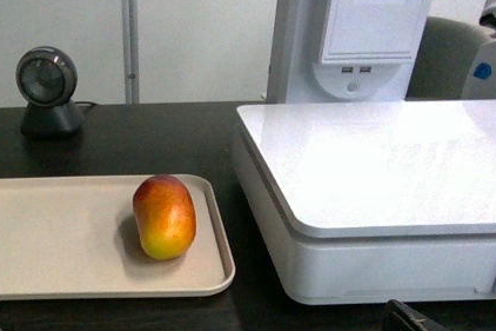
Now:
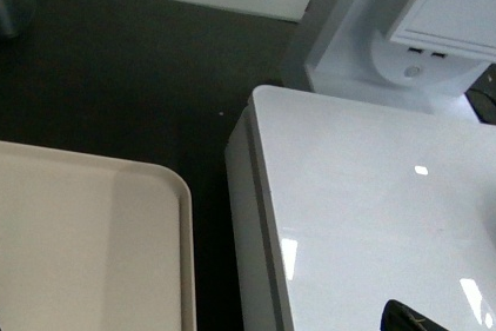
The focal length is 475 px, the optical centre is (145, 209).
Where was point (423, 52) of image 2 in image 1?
[353, 71]
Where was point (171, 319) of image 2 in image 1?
[210, 248]
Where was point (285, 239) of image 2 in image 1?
[269, 160]
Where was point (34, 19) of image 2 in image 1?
[83, 124]
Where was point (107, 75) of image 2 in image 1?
[140, 143]
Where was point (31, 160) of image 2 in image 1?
[95, 187]
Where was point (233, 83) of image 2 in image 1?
[232, 134]
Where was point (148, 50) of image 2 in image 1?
[166, 127]
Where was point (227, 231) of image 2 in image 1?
[243, 203]
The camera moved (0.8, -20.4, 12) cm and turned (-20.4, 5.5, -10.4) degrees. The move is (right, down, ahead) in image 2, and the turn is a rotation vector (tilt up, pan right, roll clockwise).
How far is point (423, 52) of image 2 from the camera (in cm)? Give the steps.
In image 1: (353, 71)
Lens distortion: small
Without the rotation = (353, 71) rotated by (20.4, -5.5, 10.4) degrees = (371, -86)
Shift in y = -86 − 52 = -138 px
Pixels from centre = -86 − 209 = -295 px
Depth = (focal length × move down − pixels from centre × move ahead) / shift = (475 × (-20.4) − (-295) × 12) / (-138) = (-9690 − (-3540)) / (-138) = -6150 / (-138) = 44.6 cm
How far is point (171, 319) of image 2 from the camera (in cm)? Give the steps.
In image 1: (210, 248)
Lens distortion: small
Without the rotation = (210, 248) rotated by (20.4, -5.5, 10.4) degrees = (173, 84)
Shift in y = 84 − 319 = -235 px
Pixels from centre = 84 − 209 = -125 px
Depth = (focal length × move down − pixels from centre × move ahead) / shift = (475 × (-20.4) − (-125) × 12) / (-235) = (-9690 − (-1500)) / (-235) = -8190 / (-235) = 34.9 cm
